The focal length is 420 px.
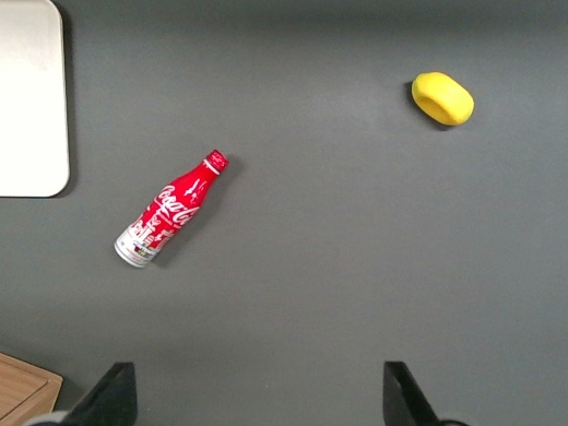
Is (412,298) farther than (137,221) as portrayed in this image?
Yes

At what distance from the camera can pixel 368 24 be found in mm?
580

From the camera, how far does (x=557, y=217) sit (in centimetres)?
60.1

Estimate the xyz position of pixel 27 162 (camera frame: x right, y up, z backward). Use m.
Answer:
(-0.362, 0.072, -0.591)

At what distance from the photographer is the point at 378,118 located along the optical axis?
590 millimetres

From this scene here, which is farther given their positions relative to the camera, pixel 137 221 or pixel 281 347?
pixel 281 347

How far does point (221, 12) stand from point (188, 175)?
22.8 cm

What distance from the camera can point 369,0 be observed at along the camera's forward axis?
57.7cm

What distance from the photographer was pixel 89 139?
59.0 cm

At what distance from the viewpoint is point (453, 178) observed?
23.47 inches

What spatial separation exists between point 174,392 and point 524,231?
0.566 metres

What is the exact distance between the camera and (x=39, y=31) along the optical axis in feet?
1.896

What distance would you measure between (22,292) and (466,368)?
66.6cm

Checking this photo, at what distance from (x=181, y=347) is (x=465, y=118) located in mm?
509

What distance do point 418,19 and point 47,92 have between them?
0.522 meters

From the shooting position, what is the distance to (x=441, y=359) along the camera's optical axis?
0.617m

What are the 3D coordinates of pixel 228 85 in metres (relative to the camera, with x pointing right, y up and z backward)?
(-0.076, 0.175, -0.586)

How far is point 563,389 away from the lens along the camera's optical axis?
24.46 inches

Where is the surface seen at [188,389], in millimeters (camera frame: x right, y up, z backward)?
(-143, -265, -619)

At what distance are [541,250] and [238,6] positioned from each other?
0.549 m
